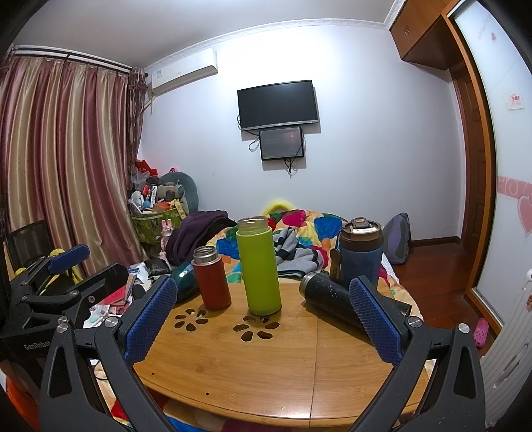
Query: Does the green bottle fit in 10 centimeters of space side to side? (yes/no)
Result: yes
